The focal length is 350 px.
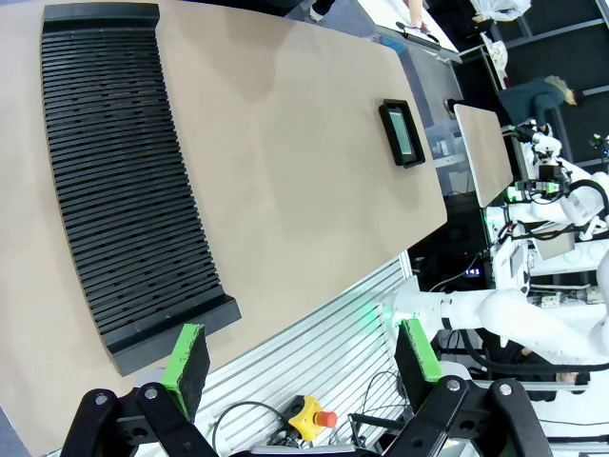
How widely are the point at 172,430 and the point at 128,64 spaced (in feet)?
1.552

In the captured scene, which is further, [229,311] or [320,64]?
[320,64]

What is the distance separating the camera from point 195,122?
48.8cm

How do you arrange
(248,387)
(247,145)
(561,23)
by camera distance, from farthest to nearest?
(561,23) → (248,387) → (247,145)

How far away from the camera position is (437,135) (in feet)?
6.755

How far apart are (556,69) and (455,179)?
2381 millimetres

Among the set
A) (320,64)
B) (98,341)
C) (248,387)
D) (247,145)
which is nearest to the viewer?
(98,341)

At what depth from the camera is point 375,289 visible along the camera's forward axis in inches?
39.05

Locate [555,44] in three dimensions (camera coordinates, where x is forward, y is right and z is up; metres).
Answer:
(2.895, 3.024, 2.280)

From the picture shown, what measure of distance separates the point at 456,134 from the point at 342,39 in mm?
1396

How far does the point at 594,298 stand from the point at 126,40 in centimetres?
545.9

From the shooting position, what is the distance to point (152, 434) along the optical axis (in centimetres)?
9.4

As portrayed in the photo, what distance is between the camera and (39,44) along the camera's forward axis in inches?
12.19

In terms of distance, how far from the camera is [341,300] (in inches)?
34.88

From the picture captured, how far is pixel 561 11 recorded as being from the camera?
2.627 metres

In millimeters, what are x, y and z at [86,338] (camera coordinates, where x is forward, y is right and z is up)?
(334, -254, -122)

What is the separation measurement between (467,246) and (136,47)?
208.6 cm

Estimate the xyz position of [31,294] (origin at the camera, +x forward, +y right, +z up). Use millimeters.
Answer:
(296, -304, -68)

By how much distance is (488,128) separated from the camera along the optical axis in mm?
2169

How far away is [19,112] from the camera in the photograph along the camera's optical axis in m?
0.296

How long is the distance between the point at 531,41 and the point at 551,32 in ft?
1.023

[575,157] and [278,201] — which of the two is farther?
[575,157]

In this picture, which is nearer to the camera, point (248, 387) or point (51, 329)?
point (51, 329)
